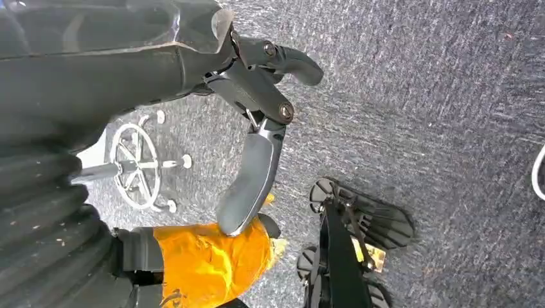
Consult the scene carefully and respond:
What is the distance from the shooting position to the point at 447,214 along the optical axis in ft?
1.745

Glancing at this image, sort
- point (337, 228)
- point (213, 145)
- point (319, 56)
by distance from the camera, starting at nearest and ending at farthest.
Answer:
1. point (337, 228)
2. point (319, 56)
3. point (213, 145)

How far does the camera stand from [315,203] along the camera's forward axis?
2.194 ft

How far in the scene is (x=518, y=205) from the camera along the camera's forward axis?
473 mm

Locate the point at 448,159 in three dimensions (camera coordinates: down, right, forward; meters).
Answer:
(0.008, 0.326, 0.521)

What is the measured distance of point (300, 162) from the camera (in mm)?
697

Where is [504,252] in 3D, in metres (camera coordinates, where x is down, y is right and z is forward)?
(0.176, 0.410, 0.491)

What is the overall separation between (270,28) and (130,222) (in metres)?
0.968

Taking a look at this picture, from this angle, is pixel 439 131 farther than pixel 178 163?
No

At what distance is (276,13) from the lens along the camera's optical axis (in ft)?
2.257

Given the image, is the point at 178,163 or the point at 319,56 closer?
the point at 319,56

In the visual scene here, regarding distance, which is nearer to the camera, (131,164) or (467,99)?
(467,99)

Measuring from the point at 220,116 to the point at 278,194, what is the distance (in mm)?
293

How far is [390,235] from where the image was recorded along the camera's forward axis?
583 mm

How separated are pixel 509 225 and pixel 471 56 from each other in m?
0.309

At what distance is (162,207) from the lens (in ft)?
3.338

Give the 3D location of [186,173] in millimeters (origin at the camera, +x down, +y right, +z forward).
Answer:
(62, -308, 936)

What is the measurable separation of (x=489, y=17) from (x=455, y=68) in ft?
0.304

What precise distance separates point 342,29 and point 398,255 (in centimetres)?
50.7

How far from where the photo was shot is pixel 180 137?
93.4 centimetres

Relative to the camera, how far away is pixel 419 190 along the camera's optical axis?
1.816 feet

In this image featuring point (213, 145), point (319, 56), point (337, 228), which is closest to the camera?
point (337, 228)

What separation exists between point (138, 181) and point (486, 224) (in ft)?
3.458
